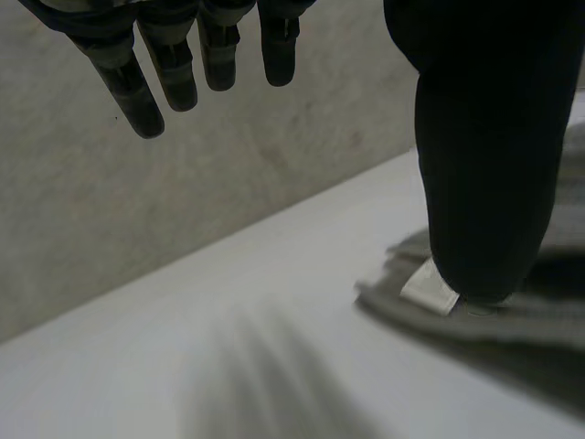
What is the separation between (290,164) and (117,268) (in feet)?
1.187

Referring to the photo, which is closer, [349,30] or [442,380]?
[442,380]

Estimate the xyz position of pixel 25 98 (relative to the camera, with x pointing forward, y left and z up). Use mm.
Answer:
(526, 397, 184)

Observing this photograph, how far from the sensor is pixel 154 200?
61.6 centimetres

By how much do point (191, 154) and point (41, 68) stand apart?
245 millimetres

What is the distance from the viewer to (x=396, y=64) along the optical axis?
754mm

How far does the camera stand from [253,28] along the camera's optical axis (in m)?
0.635

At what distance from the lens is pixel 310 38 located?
2.221ft

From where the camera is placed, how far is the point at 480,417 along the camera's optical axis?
0.195 m

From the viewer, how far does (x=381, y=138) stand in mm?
767

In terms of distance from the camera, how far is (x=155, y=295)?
511 millimetres

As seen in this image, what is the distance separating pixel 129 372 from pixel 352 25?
702mm

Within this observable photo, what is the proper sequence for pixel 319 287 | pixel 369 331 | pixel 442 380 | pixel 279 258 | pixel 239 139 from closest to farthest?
pixel 442 380 < pixel 369 331 < pixel 319 287 < pixel 279 258 < pixel 239 139

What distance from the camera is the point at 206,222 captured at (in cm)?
65.4

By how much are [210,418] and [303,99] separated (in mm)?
583

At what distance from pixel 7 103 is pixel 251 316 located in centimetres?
48.8

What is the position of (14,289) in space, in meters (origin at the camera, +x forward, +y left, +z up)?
(0.557, 0.438, -0.105)

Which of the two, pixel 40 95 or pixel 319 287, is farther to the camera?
pixel 40 95

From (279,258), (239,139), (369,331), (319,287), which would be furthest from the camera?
(239,139)

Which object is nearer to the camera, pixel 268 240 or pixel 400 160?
pixel 268 240

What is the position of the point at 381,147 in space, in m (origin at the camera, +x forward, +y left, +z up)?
(0.771, -0.189, 0.161)

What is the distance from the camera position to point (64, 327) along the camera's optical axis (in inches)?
20.57

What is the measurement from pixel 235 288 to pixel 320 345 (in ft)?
0.581
